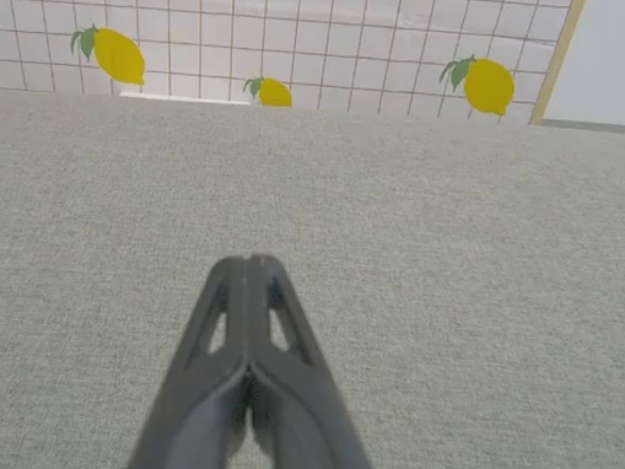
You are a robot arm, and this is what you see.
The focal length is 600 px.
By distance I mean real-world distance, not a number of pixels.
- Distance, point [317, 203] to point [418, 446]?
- Around 161 mm, point to point.
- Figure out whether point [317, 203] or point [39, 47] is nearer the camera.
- It looks like point [317, 203] is nearer.
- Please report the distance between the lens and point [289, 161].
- Point [289, 161] sits about 394 mm away.
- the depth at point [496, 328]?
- Looks like 289 mm.
